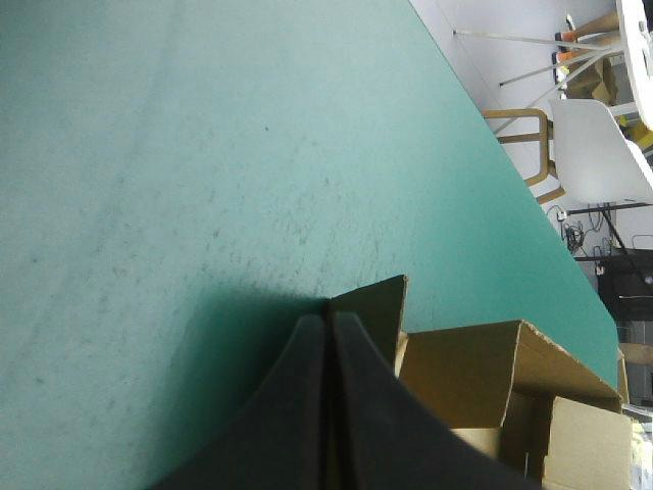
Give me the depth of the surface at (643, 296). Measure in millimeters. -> 4243 millimeters
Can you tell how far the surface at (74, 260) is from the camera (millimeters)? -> 237 millimeters
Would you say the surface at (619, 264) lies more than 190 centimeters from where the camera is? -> yes
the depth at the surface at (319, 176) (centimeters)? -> 37.9 centimeters
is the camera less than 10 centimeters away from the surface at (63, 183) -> no
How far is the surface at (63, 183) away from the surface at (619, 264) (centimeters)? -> 491.2 centimeters
